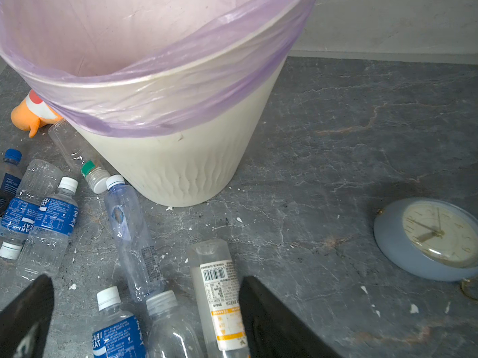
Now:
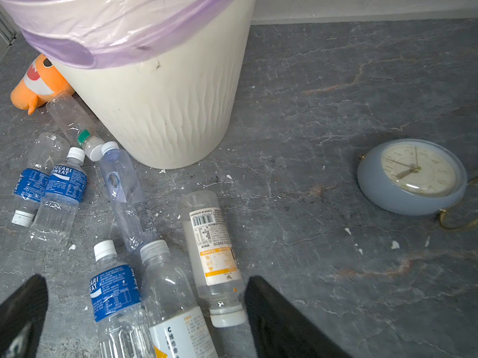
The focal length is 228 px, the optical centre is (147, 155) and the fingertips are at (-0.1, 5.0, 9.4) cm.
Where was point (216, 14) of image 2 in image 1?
[248, 94]
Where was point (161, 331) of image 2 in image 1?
out of view
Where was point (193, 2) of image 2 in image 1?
[227, 87]
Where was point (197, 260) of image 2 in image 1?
[208, 319]
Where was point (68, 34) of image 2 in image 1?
[86, 110]
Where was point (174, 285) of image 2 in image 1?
[181, 339]
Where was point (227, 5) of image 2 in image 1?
[260, 84]
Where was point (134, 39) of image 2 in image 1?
[159, 120]
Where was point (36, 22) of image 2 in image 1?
[51, 94]
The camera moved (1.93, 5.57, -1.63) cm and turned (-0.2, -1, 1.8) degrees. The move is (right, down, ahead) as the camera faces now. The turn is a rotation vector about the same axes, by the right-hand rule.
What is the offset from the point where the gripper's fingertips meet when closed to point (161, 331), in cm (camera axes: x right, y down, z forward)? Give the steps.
Match in image 1: out of view, so can't triangulate
Depth ≈ 25.4 cm
Right of the camera ≈ 1.7 cm
Down from the camera ≈ 18.5 cm
From the fingertips = (right, down, depth) - fingertips = (1.7, 18.5, 25.4) - (-0.1, 5.0, 9.4) = (1.8, 13.5, 16.0) cm
Between the fingers? no
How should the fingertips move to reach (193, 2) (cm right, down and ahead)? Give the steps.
Match in image 1: (227, 87)
Lens distortion: small, but non-square pixels can throw off triangulation
Depth ≈ 15.2 cm
Right of the camera ≈ 3.1 cm
Down from the camera ≈ -9.6 cm
From the fingertips = (right, down, depth) - fingertips = (3.1, -9.6, 15.2) - (-0.1, 5.0, 9.4) = (3.2, -14.6, 5.8) cm
Between the fingers? no
